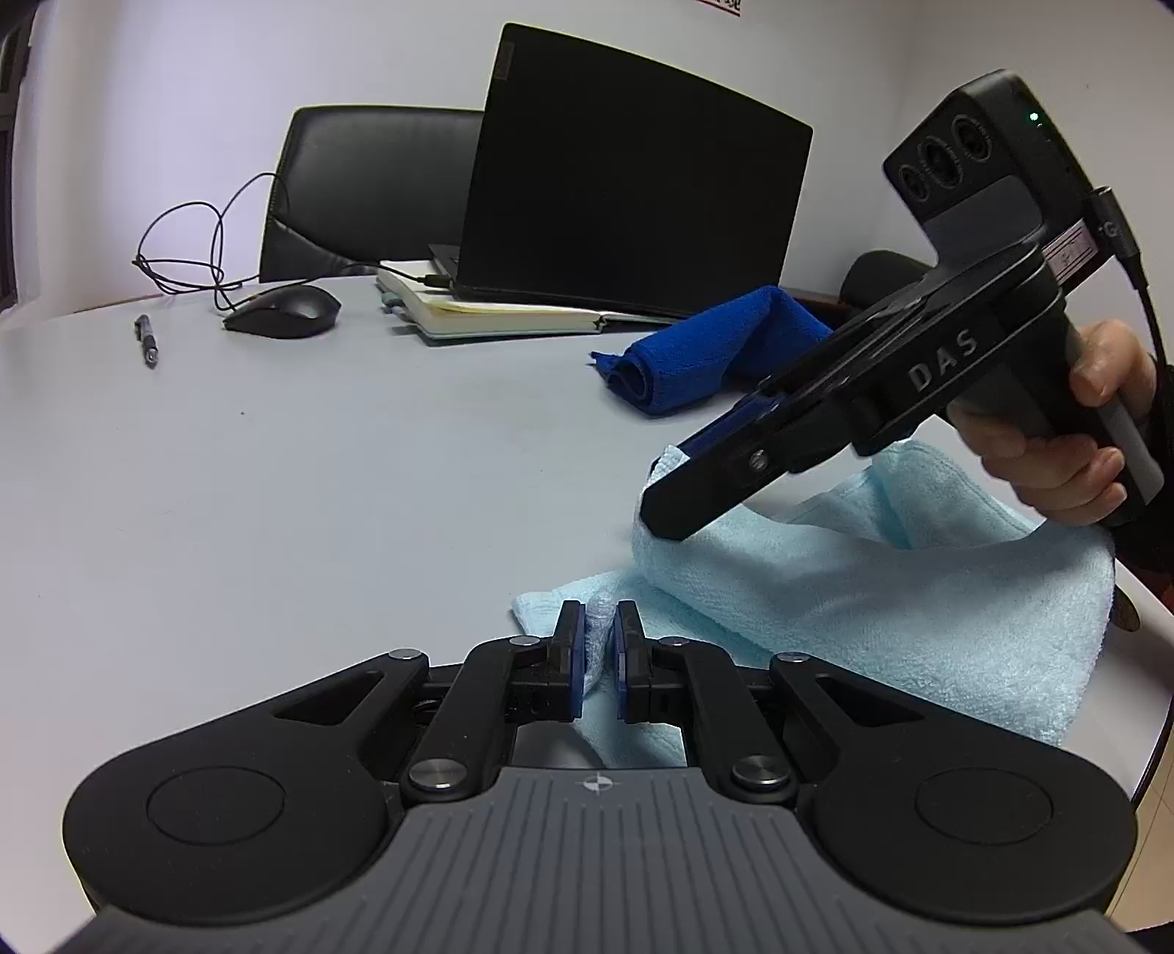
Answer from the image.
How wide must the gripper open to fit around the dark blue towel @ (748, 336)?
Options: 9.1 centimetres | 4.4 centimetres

4.4 centimetres

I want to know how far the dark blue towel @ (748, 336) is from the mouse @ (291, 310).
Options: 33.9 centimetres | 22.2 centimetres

33.9 centimetres

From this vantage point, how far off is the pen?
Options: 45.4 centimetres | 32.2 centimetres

32.2 centimetres

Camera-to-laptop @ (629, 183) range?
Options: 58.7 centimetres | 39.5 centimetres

39.5 centimetres

